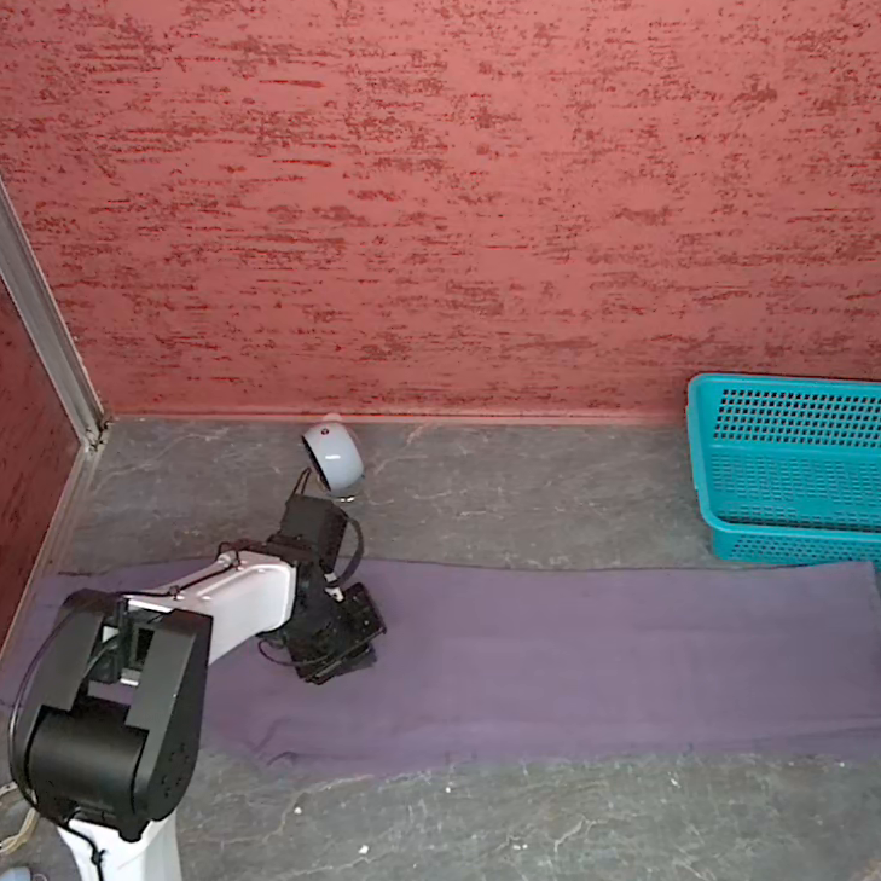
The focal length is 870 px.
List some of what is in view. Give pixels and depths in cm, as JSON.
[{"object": "white egg-shaped timer", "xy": [331, 447], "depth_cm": 109.5}, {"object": "teal plastic basket", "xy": [880, 476], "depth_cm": 117.9}]
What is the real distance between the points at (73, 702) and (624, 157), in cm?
77.8
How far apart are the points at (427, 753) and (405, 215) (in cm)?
60.4
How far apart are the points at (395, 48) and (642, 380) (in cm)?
54.4
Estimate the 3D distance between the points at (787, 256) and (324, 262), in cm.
56.2
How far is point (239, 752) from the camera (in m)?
0.921
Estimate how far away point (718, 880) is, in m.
0.851
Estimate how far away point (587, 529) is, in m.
1.127
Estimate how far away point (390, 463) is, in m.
1.192
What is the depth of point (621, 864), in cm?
85.6
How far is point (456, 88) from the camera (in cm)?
90.0
